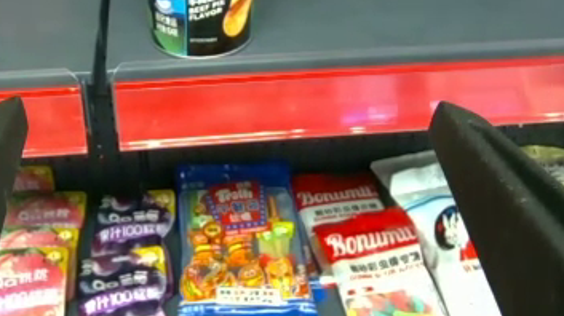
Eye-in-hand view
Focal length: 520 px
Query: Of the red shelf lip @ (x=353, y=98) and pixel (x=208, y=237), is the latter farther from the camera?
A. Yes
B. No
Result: A
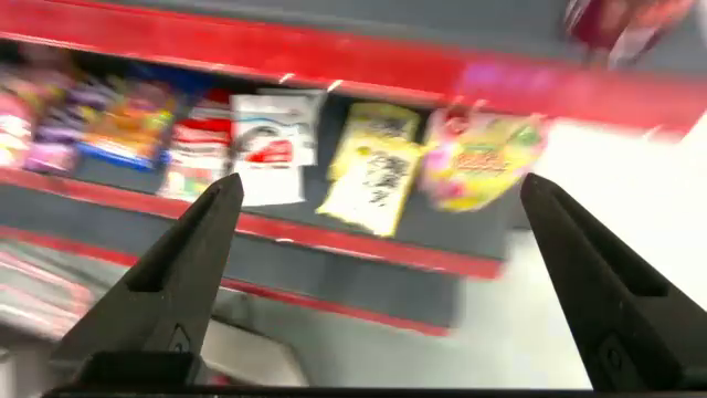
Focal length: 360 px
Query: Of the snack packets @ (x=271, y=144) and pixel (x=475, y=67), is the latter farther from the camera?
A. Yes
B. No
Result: B
